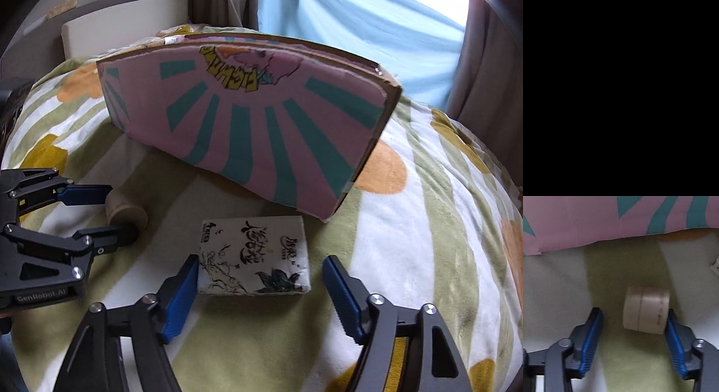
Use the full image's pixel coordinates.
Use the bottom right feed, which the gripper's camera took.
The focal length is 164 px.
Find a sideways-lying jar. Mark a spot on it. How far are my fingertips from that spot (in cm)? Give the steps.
Where the fingertips would meet: pixel (632, 313), depth ≈ 13.1 cm
Sideways-lying jar: pixel (646, 310), depth ≈ 10.3 cm
Ahead = object depth - fingertip depth = 10.3 - 13.1 = -2.8 cm
Right of the fingertips ≈ 0.9 cm
Down from the fingertips ≈ -0.9 cm
Total distance = √(ahead² + right² + down²) = √((-2.8)² + 0.9² + (-0.9)²) = 3.1 cm
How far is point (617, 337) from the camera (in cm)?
11.5
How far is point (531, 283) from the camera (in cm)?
13.2
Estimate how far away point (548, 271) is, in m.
0.14
